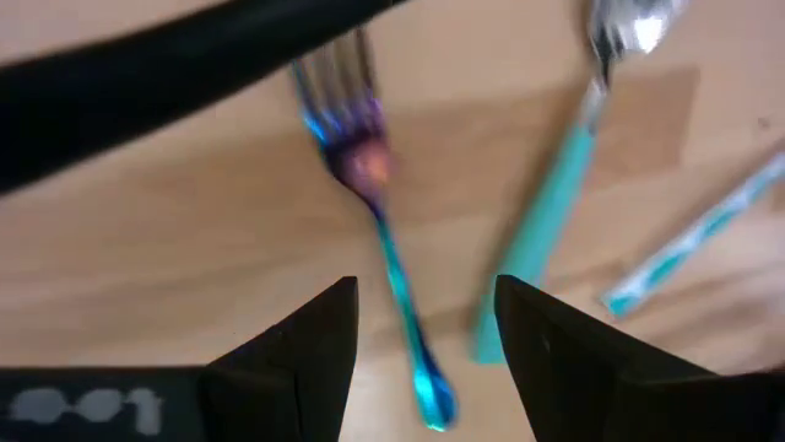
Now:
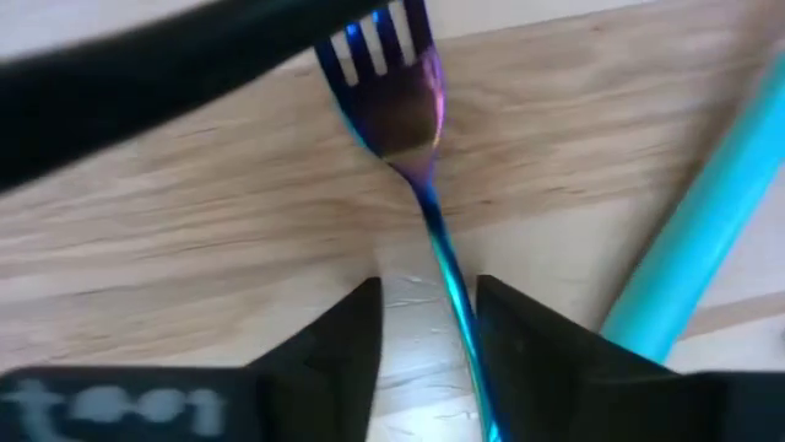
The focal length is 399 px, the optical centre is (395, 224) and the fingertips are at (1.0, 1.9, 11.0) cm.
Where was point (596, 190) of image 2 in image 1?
[475, 205]
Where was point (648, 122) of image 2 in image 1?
[504, 165]
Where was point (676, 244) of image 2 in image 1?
[522, 237]
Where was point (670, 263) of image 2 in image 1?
[519, 248]
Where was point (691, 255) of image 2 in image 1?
[531, 243]
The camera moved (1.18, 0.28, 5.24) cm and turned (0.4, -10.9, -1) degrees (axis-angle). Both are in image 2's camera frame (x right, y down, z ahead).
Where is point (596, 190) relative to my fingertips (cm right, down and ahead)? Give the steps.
Match in image 1: (475, 205)
Lens distortion: small
With the camera's turn undone = (475, 205) rotated by (-0.4, 10.9, 1) degrees = (558, 209)
Shift in x = 558 - 596 = -38 px
Pixels from centre = 558 - 395 = 163 px
Depth = (focal length * move right - pixels from centre * move ahead) / shift = (399 * 1.18 - 163 * 5.24) / (-38) = (470.82 - 854.12) / (-38) = -383.3 / (-38) = 10.1 cm
Right of the camera = (x - centre x) * depth / focal length = (596 - 395) * 10.1 / 399 = 5.1 cm
Down from the camera = (y - centre y) * depth / focal length = (190 - 224) * 10.1 / 399 = -0.9 cm
Offset = (right, down, depth) - fingertips = (5.1, -0.9, 10.1) - (1.0, 1.9, 11.0) = (4.1, -2.8, -0.9) cm
Between the fingers? no
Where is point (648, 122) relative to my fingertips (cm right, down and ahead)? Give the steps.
Match in image 1: (504, 165)
Lens distortion: small
With the camera's turn undone = (504, 165) rotated by (-0.4, 10.9, 1) degrees = (592, 166)
Shift in x = 592 - 648 = -56 px
Pixels from centre = 592 - 395 = 197 px
Depth = (focal length * move right - pixels from centre * move ahead) / shift = (399 * 1.18 - 197 * 5.24) / (-56) = (470.82 - 1032.28) / (-56) = -561.46 / (-56) = 10.0 cm
Right of the camera = (x - centre x) * depth / focal length = (648 - 395) * 10.0 / 399 = 6.3 cm
Down from the camera = (y - centre y) * depth / focal length = (122 - 224) * 10.0 / 399 = -2.6 cm
Offset = (right, down, depth) - fingertips = (6.3, -2.6, 10.0) - (1.0, 1.9, 11.0) = (5.3, -4.5, -1.0) cm
Between the fingers? no
